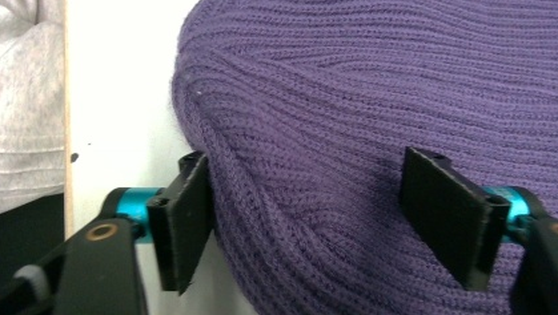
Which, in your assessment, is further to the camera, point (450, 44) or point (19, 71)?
point (19, 71)

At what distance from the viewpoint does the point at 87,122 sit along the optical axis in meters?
0.111

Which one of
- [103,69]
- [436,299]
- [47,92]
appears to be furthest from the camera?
[47,92]

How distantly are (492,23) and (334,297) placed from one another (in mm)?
139

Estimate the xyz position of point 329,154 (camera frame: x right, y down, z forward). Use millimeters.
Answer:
(18, -1, 105)

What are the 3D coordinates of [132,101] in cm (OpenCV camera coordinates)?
(-5.9, -2.3, 11.6)

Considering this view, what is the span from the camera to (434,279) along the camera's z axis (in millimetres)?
92

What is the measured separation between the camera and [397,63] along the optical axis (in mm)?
121

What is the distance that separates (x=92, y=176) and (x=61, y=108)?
159 mm

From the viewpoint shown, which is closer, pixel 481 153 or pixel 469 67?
pixel 481 153

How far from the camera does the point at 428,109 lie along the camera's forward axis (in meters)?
0.112

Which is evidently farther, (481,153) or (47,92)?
(47,92)

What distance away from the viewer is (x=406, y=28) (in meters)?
0.125

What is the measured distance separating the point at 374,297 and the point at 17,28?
0.354 m

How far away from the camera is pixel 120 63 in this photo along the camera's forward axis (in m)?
0.121

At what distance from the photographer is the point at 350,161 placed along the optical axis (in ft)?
0.355

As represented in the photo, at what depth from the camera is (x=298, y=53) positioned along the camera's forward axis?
120 mm

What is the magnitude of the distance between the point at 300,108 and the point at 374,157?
0.109 feet

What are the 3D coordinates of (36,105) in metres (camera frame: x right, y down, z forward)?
(-0.183, -0.039, 0.217)

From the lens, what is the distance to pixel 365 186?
0.101 metres

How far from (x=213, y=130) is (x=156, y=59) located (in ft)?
0.187

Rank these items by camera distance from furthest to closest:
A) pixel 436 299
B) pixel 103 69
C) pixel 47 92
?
1. pixel 47 92
2. pixel 103 69
3. pixel 436 299

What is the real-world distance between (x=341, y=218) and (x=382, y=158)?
0.026m
